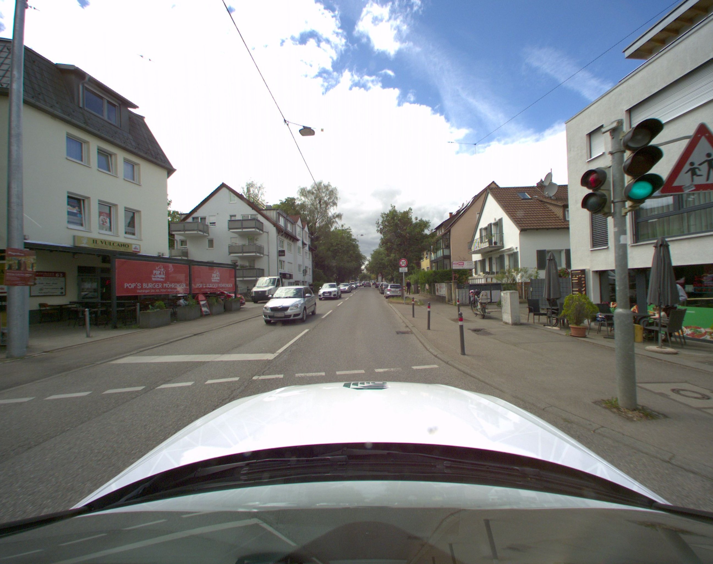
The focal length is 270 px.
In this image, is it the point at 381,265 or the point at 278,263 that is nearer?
the point at 278,263

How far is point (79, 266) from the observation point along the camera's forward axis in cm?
1297

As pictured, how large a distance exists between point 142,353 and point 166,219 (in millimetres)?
14555

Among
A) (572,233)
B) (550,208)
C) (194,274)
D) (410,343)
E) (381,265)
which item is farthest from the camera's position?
(381,265)

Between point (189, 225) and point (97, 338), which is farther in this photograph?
point (189, 225)

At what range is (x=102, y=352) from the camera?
251 inches

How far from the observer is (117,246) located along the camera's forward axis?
14459 mm

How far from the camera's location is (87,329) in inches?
384

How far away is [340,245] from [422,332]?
54.9 m

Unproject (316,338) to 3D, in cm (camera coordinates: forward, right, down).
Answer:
(753, -127, 160)

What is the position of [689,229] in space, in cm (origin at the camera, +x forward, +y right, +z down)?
(771, 949, -145)

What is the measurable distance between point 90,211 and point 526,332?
1989cm

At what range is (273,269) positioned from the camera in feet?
101

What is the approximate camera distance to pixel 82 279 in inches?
512

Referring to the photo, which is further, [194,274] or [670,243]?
[194,274]

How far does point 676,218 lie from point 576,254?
308 centimetres

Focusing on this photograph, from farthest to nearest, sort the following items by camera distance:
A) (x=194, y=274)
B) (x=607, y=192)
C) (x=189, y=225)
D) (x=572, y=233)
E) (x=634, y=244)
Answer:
1. (x=189, y=225)
2. (x=194, y=274)
3. (x=572, y=233)
4. (x=634, y=244)
5. (x=607, y=192)

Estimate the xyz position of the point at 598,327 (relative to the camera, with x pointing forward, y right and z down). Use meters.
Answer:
(9.10, 8.07, 1.58)

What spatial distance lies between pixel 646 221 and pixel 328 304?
51.0 feet

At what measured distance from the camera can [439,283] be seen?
2050 centimetres

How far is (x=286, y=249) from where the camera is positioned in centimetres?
3468

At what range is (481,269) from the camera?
83.5 feet

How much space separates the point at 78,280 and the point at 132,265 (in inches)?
201
